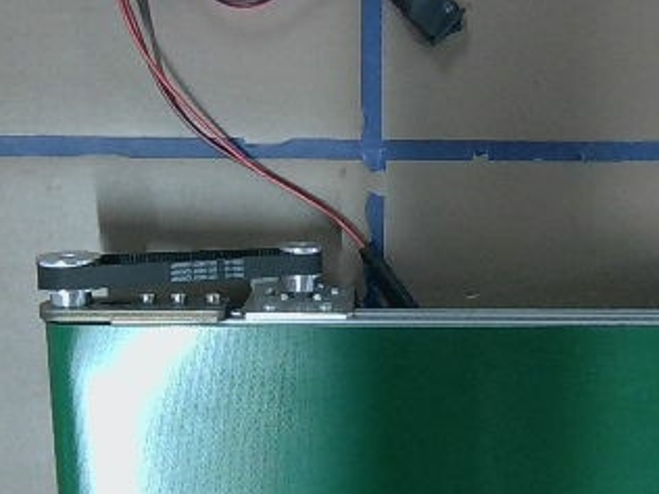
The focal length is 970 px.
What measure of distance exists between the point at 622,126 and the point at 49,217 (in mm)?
288

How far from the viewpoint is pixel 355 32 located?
0.47 meters

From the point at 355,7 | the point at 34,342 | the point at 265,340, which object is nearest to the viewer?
the point at 265,340

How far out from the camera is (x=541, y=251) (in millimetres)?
487

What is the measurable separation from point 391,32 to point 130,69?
127mm

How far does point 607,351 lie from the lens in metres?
0.42

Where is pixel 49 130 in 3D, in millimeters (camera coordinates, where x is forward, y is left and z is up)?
(482, 137, 57)

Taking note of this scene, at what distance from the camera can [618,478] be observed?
427mm

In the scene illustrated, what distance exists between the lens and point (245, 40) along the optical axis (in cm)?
47.2

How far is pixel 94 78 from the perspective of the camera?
0.48 m

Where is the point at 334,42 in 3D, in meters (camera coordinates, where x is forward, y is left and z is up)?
(0.472, -0.003, 0.098)

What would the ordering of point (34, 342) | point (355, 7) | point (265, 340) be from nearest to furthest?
point (265, 340)
point (355, 7)
point (34, 342)

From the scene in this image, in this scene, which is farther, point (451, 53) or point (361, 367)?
point (451, 53)

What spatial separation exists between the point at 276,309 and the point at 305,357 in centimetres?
2.5

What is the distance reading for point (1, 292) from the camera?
0.50 metres

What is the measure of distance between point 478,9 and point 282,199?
0.432 feet

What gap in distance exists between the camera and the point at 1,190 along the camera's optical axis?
0.49 meters

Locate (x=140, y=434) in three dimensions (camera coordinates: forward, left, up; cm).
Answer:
(43.0, 8.4, -8.4)

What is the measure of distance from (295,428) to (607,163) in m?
0.20

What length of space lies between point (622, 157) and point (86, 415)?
0.932 ft

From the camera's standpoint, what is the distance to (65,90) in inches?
18.85

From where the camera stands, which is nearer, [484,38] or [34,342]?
[484,38]

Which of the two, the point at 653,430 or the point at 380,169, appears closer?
the point at 653,430
